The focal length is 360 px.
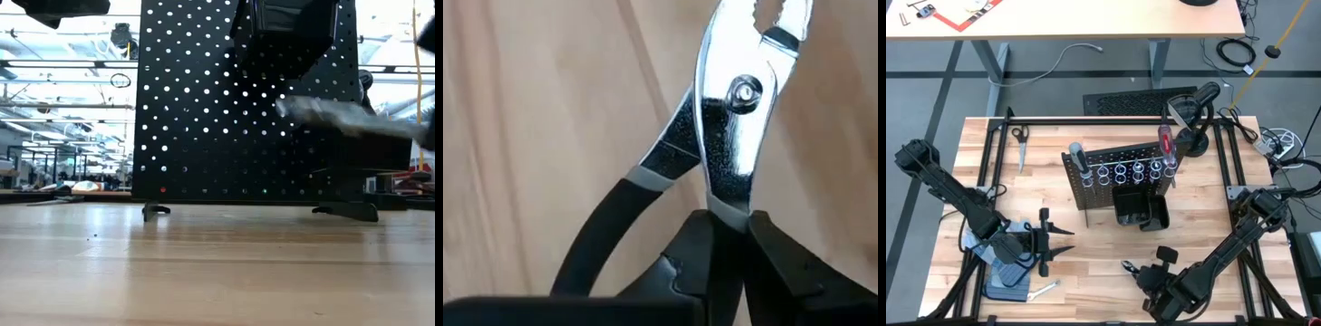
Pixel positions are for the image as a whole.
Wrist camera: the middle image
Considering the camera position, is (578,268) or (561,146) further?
(561,146)

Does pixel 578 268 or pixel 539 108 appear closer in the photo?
pixel 578 268

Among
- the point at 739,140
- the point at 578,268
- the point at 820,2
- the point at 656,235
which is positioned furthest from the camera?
the point at 820,2

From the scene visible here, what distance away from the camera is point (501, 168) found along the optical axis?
184 mm

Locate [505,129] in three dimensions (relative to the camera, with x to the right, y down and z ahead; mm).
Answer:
(-79, -17, 189)

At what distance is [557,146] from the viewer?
0.613 feet

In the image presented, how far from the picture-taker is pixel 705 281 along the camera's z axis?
0.205 ft

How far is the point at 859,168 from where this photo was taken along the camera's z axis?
0.607 feet

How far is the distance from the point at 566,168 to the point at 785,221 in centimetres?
11.5

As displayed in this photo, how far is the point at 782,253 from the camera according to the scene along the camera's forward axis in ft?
0.239

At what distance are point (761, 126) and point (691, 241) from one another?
38mm

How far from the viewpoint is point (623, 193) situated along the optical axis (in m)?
0.109

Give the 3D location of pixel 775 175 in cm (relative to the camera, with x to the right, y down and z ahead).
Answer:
(6.1, 0.7, 18.4)

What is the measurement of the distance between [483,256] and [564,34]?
0.122 metres

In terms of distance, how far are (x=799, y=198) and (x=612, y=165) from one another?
0.325 feet

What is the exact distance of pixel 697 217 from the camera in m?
0.096

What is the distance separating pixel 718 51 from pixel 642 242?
10.9cm

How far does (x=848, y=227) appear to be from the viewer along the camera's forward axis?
17.7 centimetres

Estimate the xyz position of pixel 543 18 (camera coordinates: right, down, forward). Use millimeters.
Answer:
(-65, -81, 204)

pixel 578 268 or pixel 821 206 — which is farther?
pixel 821 206

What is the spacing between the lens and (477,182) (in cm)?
18.2

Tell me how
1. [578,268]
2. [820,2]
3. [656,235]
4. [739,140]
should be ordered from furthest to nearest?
1. [820,2]
2. [656,235]
3. [578,268]
4. [739,140]
